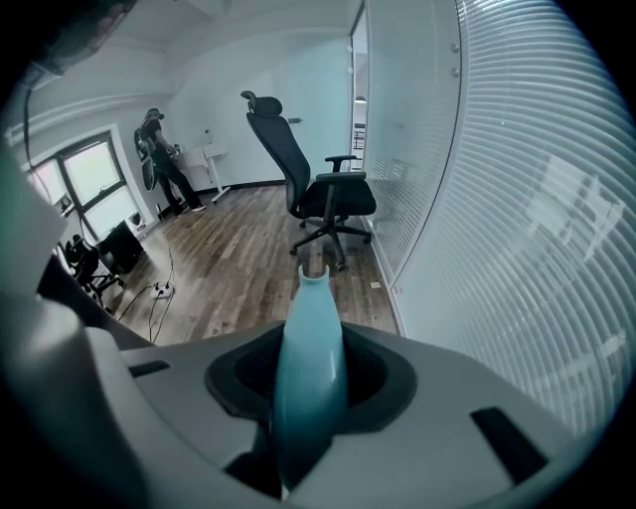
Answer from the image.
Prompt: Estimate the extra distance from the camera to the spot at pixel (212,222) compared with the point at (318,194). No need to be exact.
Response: 714 mm

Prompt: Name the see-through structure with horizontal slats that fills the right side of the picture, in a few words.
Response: glass wall with blinds

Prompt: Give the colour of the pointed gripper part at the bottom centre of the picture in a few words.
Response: teal blue

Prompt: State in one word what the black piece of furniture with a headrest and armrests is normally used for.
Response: sitting

